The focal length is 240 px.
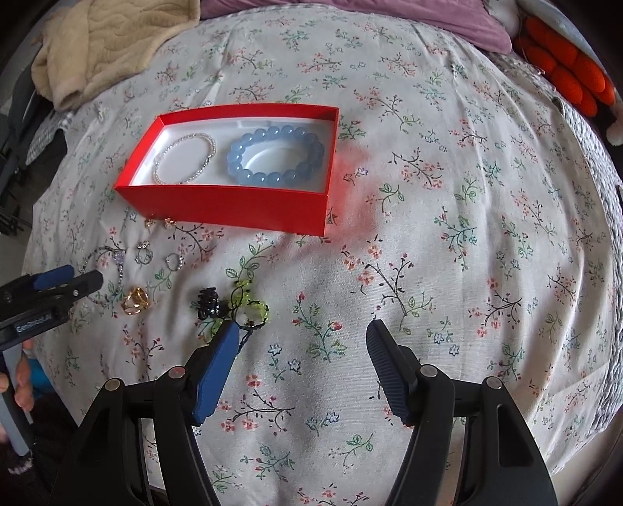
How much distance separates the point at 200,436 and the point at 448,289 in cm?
23.5

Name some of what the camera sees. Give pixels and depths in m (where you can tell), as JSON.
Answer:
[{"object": "black clip", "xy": [208, 303], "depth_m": 0.174}, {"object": "beige blanket", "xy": [104, 43]}]

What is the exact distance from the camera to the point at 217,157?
0.582 feet

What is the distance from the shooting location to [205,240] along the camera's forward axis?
19.2 centimetres

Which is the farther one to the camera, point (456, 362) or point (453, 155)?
point (453, 155)

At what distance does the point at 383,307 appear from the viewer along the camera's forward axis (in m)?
0.17

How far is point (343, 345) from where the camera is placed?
0.534 feet

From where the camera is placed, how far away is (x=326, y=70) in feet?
0.80

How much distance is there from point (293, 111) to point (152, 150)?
5.55 inches

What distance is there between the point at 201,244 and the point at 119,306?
0.363 ft

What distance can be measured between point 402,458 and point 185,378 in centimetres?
17.3

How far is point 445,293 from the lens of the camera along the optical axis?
0.547 feet

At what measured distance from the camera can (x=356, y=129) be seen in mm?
215

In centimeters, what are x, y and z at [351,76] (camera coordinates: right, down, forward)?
(6.0, -24.2, 23.7)

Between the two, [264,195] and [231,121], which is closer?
[264,195]

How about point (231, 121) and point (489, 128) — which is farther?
point (489, 128)

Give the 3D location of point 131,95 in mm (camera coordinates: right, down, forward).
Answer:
(-343, -331, 288)

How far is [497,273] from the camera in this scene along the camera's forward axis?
0.540 ft
